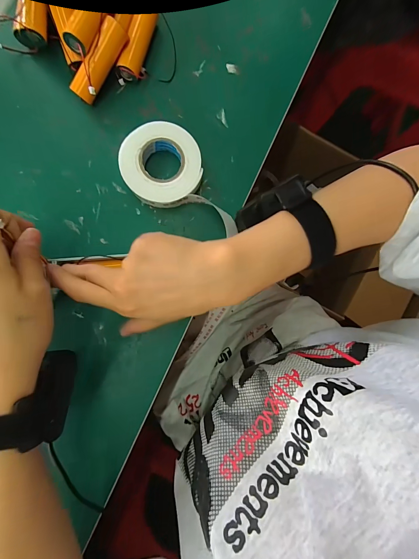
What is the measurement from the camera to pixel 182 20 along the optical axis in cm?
28.2

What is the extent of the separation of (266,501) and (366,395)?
3.77 inches

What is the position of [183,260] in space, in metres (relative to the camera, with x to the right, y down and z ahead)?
(-0.019, -0.014, 0.193)

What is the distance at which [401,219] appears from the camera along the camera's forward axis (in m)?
0.204

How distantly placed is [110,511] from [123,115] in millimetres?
643

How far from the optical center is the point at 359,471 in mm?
160

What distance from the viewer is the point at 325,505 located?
0.510 feet

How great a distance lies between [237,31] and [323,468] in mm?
405

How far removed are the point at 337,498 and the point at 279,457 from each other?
0.149ft

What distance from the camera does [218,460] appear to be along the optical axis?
20.9 centimetres

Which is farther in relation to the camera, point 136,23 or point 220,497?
point 136,23

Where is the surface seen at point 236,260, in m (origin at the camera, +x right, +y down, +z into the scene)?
(0.019, -0.014, 0.194)

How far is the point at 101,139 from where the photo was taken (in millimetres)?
276

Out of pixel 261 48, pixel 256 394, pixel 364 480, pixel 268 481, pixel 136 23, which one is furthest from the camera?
pixel 261 48

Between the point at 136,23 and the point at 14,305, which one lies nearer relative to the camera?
the point at 14,305

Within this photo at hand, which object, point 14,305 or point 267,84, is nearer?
point 14,305

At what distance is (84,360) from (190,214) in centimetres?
18.2

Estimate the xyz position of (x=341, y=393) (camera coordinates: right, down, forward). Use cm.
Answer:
(8.3, 7.1, 16.9)

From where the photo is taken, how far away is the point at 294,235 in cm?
19.7

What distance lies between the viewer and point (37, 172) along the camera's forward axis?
273 mm

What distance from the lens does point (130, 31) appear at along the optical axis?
256mm

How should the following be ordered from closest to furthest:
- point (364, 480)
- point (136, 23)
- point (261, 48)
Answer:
point (364, 480) → point (136, 23) → point (261, 48)

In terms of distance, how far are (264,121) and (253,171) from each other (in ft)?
0.180
